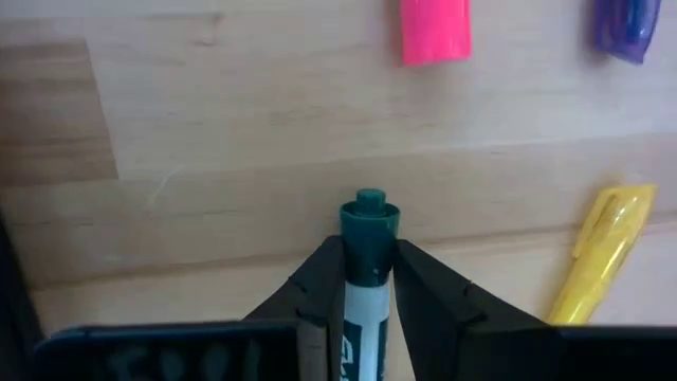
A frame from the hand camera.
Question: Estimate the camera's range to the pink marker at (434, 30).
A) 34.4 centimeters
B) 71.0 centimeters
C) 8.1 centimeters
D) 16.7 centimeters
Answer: C

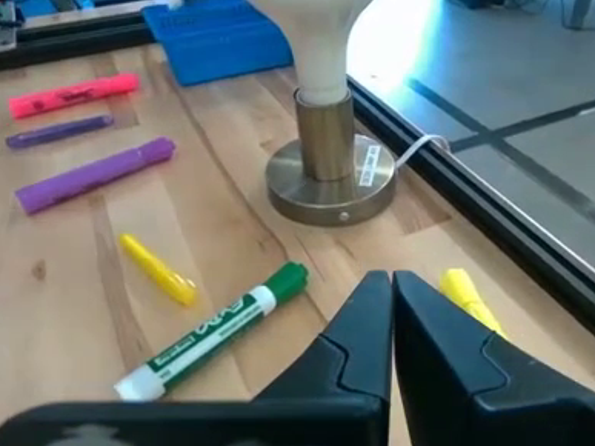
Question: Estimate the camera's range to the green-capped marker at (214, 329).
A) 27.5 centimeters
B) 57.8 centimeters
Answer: A

